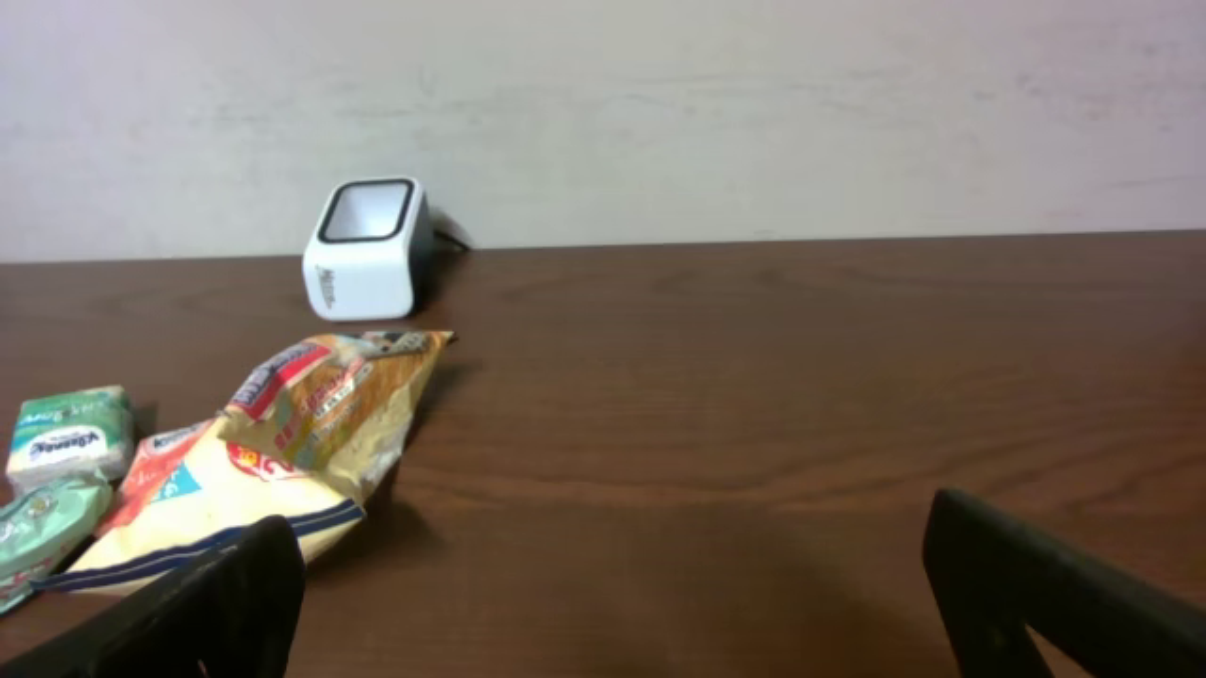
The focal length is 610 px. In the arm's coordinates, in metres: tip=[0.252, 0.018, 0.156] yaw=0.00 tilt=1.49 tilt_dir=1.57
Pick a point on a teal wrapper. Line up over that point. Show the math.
Teal wrapper: pixel (51, 516)
Going straight down, the gripper lands: below the image
Offset right in the image: about -0.265 m
Offset up in the image: about 0.141 m
Image right, in the arm's axes = (cos(yaw), sin(yaw)) = (cos(0.00), sin(0.00)) = (1.000, 0.000)
Image up, in the arm's axes = (-sin(yaw), cos(yaw)) = (0.000, 1.000)
Move = offset right * image right + offset up * image up = -0.265 * (1.000, 0.000) + 0.141 * (0.000, 1.000) = (-0.265, 0.141) m
Target = tip + move = (0.252, 0.018) + (-0.265, 0.141) = (-0.013, 0.159) m
Length of the move = sqrt((-0.265)^2 + 0.141^2) = 0.300 m
Lined up already (within 0.02 m)? 0.300 >= 0.02, so no
